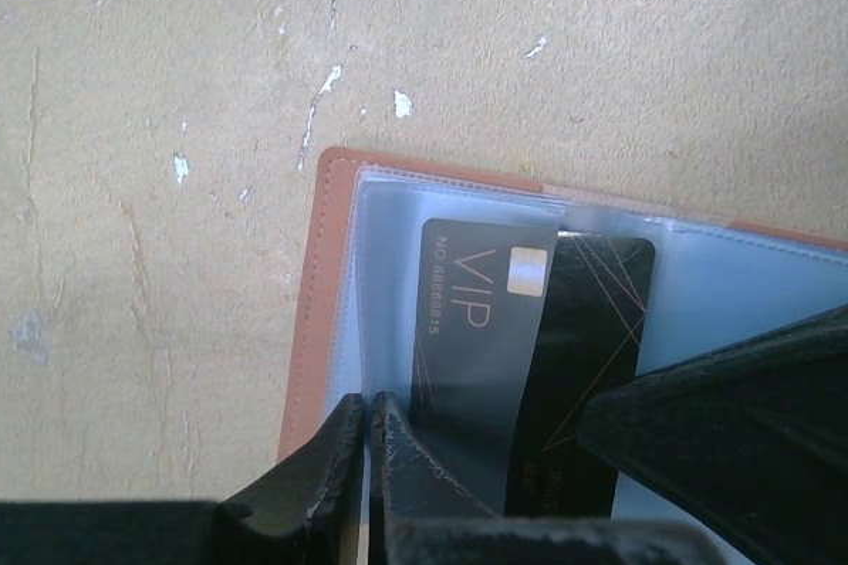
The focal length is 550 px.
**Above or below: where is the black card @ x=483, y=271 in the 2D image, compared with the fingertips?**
above

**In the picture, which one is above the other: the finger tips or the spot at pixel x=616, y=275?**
the spot at pixel x=616, y=275

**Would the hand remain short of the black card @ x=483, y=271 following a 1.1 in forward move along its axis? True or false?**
false

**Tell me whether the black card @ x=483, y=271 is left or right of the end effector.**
right

